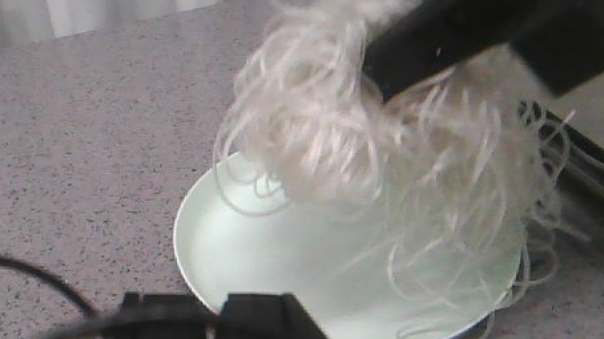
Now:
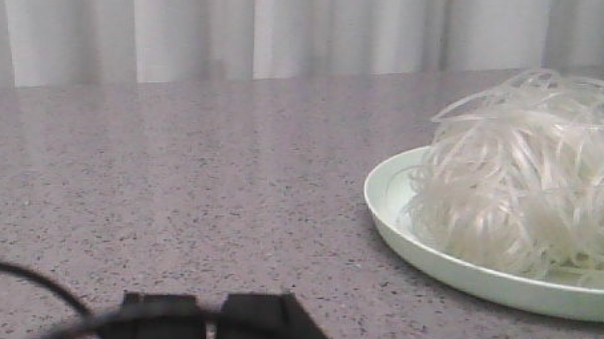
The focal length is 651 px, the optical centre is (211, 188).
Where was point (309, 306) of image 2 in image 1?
out of view
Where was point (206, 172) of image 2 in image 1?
[19, 209]
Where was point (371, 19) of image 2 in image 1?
out of view
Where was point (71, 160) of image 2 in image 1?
out of view
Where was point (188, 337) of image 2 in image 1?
on the gripper
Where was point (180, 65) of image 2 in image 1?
out of view
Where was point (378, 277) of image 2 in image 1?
out of view
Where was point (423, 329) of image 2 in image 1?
out of view
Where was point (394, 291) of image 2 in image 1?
out of view
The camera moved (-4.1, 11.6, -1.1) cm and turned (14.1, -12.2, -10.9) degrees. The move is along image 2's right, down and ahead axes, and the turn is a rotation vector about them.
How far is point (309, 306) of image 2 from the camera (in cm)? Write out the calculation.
Same point in image 1: out of view, so can't triangulate
Estimated depth ~ 28.3 cm
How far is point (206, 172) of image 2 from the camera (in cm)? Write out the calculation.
Same point in image 1: (19, 209)
Lens distortion: small
With the camera's turn undone = (19, 209) rotated by (-14.1, 12.2, 10.9) degrees = (143, 345)
Parallax in y = 345 - 172 = 173 px
Pixels from centre = 345 - 188 = 157 px
Depth = (focal length * move down - pixels from centre * move ahead) / parallax = (651 * 11.6 - 157 * (-1.1)) / 173 = (7551.6 - (-172.7)) / 173 = 7724.3 / 173 = 44.6 cm
